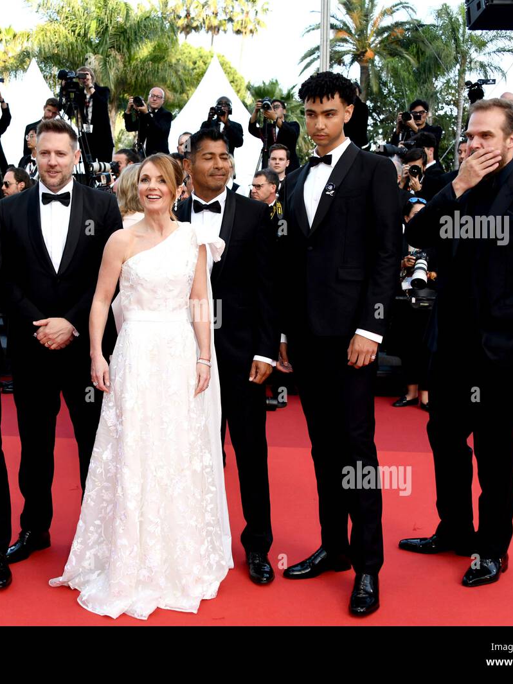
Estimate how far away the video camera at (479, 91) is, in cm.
758.6
